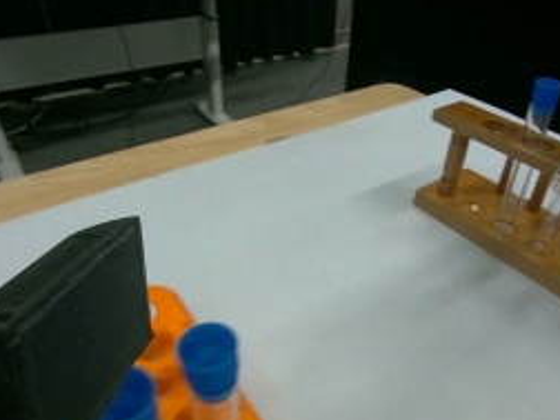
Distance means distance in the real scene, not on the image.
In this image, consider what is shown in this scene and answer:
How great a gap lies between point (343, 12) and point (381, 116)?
235.5cm

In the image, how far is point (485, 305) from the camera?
0.997 ft

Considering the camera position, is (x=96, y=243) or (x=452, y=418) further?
(x=452, y=418)

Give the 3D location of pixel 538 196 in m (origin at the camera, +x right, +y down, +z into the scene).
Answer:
(0.201, -0.010, 0.359)

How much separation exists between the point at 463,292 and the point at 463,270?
0.02m

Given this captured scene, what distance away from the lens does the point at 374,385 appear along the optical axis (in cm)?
25.6

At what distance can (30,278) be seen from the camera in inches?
2.86

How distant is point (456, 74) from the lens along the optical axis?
1216 millimetres

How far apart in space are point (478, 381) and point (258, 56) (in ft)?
7.82

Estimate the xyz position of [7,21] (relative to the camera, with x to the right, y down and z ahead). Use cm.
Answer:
(-91.8, -64.0, 172.3)

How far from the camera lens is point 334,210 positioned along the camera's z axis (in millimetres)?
390

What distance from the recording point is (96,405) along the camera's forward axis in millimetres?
76

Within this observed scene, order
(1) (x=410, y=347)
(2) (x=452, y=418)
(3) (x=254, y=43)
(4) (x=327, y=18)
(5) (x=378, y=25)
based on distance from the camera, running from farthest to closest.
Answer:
(4) (x=327, y=18) → (3) (x=254, y=43) → (5) (x=378, y=25) → (1) (x=410, y=347) → (2) (x=452, y=418)

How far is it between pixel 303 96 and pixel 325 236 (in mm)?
1884

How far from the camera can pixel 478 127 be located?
0.33 metres

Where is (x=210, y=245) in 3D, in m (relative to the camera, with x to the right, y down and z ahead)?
(-0.049, 0.026, 0.351)

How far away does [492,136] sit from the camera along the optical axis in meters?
0.32

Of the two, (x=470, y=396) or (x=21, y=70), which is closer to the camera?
(x=470, y=396)

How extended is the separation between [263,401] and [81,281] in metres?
0.20

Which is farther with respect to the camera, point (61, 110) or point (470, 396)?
point (61, 110)

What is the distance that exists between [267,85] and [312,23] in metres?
0.54

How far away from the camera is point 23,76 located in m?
1.56

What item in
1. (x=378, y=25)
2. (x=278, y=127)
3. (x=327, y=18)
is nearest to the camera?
(x=278, y=127)
